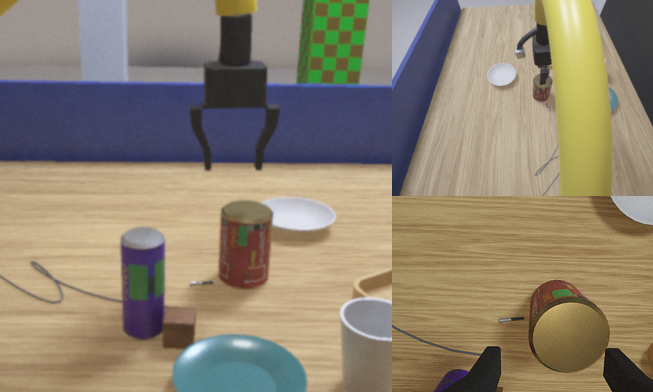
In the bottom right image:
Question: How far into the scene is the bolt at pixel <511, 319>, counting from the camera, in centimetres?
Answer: Looks like 28.2 centimetres.

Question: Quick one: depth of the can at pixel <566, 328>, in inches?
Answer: Maybe 6.7 inches.

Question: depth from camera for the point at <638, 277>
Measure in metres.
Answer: 0.266 metres or so.

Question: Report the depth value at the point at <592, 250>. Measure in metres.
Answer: About 0.262 metres.

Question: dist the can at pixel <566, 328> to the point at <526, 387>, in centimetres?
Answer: About 18.5 centimetres apart.

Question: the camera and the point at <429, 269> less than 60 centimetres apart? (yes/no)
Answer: Yes

